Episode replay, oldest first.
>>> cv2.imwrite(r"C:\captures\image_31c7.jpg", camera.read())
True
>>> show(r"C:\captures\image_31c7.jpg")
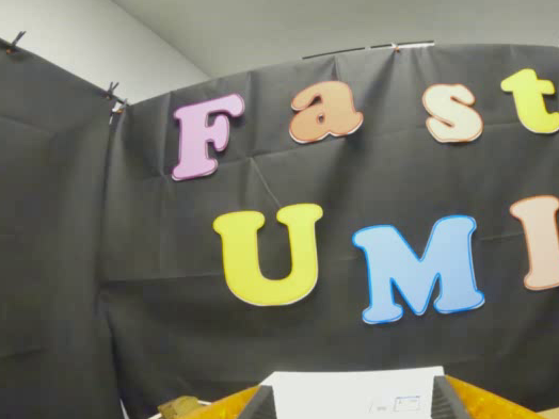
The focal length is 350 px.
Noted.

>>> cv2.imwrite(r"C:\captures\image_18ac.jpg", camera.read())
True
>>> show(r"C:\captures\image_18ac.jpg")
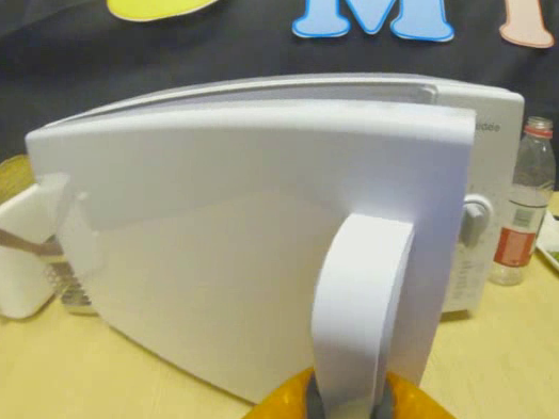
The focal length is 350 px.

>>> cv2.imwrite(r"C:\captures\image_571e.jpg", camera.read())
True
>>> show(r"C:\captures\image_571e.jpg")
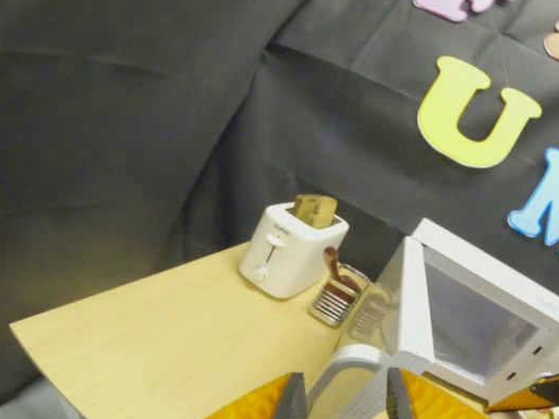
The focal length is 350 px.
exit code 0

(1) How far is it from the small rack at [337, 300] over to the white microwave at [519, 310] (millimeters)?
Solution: 343
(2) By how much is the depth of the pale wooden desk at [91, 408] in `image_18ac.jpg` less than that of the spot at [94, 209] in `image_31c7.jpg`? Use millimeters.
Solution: 987
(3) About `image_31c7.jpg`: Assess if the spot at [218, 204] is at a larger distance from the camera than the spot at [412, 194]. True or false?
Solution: True
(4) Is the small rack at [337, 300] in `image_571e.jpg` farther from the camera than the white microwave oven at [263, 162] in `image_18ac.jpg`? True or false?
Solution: True
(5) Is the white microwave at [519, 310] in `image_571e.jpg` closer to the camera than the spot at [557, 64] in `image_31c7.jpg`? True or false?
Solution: True
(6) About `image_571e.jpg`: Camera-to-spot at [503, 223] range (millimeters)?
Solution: 873
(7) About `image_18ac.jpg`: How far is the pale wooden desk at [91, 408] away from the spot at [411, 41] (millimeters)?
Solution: 901
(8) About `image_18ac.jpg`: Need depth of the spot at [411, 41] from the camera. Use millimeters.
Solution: 641
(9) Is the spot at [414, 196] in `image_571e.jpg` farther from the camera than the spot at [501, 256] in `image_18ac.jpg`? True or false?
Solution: True
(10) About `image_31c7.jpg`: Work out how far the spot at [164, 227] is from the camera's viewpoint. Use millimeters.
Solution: 1184
